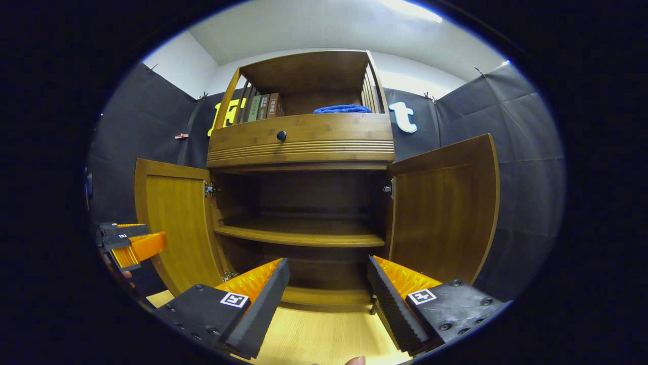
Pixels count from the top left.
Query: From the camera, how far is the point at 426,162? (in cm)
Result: Roughly 23.6 centimeters from the viewpoint.
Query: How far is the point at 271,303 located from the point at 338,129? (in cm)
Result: Roughly 41.4 centimeters.
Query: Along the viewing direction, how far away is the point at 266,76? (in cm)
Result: 54.7 centimeters.
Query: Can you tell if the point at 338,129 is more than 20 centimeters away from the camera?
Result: Yes
